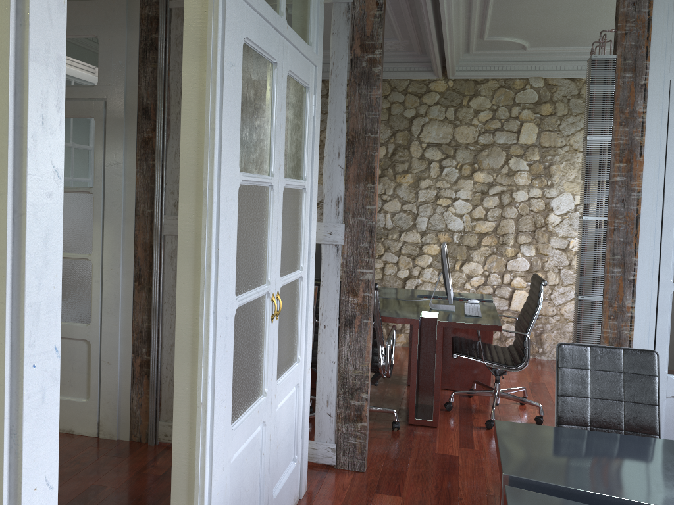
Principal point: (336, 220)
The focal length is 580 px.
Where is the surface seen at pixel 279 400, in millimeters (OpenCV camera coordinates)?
(-250, 783, 2530)

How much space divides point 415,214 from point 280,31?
3.95m

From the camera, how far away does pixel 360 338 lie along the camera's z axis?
128 inches

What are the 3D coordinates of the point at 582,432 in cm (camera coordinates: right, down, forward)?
(96, 83, 228)

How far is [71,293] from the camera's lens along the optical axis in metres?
3.62

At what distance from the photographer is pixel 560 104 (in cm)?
570

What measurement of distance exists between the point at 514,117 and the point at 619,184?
3.08 metres

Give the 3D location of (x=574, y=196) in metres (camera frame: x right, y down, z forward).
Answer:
(2.32, -0.23, 5.70)

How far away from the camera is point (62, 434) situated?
3621mm

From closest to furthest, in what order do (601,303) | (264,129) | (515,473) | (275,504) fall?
(515,473)
(264,129)
(275,504)
(601,303)

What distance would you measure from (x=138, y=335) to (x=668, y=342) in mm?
2910

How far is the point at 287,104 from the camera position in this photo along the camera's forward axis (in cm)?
250

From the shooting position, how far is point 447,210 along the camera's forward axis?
595 cm

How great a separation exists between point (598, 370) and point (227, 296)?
5.73 feet

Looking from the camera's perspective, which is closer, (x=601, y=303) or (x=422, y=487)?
(x=601, y=303)

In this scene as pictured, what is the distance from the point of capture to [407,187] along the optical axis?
6037mm

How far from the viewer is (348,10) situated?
3213mm

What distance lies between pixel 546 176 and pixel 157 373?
4.09 meters

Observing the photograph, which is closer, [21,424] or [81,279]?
[21,424]

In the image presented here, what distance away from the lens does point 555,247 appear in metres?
5.75

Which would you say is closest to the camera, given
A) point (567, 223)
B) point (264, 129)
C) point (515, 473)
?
point (515, 473)

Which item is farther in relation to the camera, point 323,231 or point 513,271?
point 513,271

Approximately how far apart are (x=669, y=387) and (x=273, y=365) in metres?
1.95
